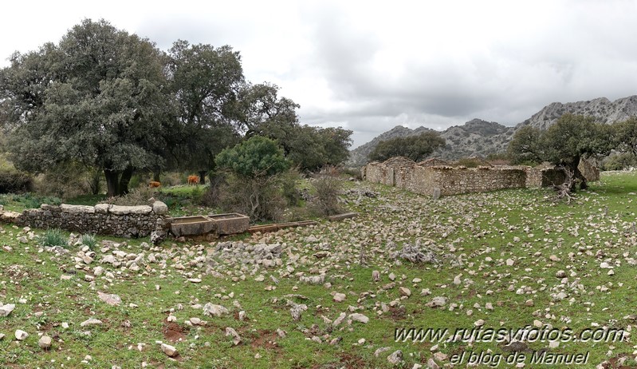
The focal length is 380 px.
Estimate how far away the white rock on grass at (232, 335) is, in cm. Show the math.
Endpoints: (226, 327), (239, 343)
Real size ≈ 37.0 cm
Size in pixels = √((239 − 226)² + (343 − 327)²) = 21 px
Depth = focal length × real size ÷ size in pixels = 380 × 37.0 ÷ 21 = 669.5 cm
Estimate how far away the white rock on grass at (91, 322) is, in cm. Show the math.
Endpoints: (80, 324), (102, 322)
Real size ≈ 35.5 cm
Size in pixels = √((102 − 80)² + (324 − 322)²) = 22 px
Depth = focal length × real size ÷ size in pixels = 380 × 35.5 ÷ 22 = 613.2 cm
